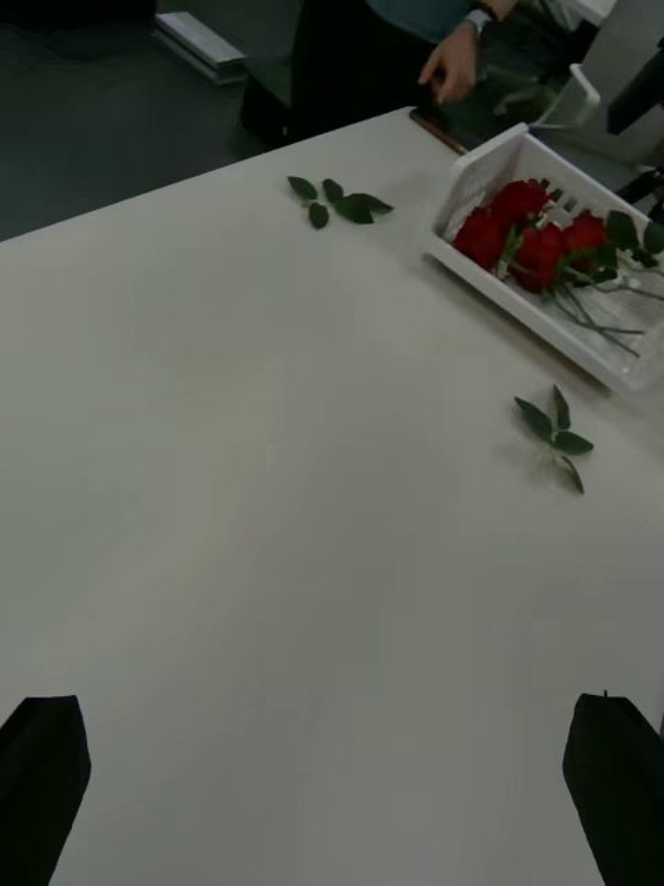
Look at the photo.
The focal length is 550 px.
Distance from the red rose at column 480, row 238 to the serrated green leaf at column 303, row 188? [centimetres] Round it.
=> 24
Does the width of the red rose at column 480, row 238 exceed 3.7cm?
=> yes
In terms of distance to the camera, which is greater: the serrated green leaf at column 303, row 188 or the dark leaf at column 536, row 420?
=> serrated green leaf
